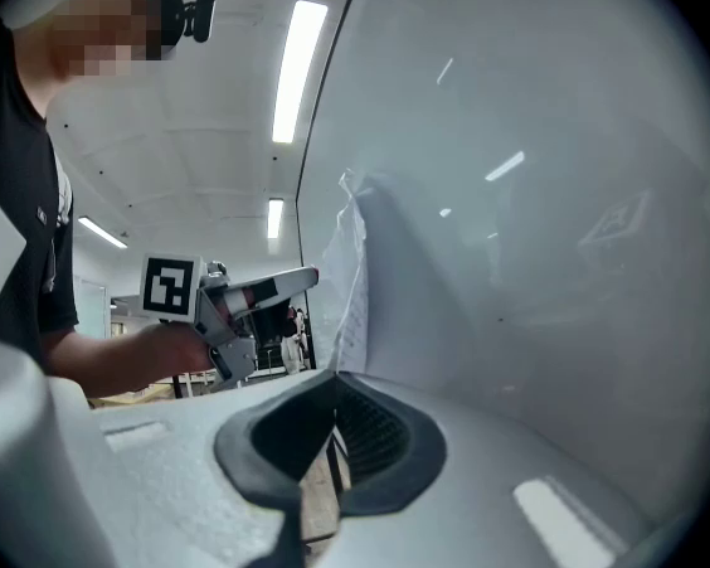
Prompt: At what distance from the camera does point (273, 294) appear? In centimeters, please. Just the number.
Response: 20.0

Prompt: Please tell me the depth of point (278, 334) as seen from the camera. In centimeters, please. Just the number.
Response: 25.0

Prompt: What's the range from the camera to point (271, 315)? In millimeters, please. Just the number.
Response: 238

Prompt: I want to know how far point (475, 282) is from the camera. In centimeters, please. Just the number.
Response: 10.2

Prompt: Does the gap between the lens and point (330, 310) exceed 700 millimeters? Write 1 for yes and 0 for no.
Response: 0

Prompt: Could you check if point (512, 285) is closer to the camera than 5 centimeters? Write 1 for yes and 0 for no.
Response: 0

